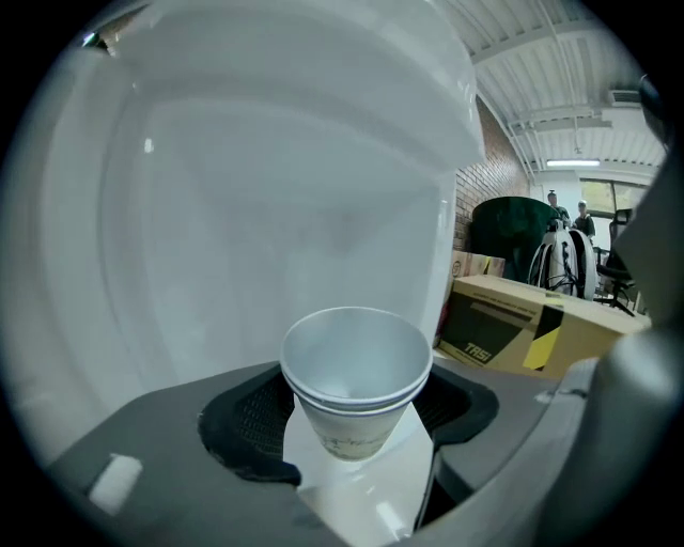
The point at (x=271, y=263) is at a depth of 23 cm.
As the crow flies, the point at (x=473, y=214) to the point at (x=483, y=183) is 47 cm.
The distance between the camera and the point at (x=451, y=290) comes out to 41 cm.
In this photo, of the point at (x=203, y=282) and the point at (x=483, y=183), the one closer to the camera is the point at (x=203, y=282).
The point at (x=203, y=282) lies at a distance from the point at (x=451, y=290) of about 55 cm.
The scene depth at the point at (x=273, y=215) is 22 cm.
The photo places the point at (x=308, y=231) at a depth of 24 cm.
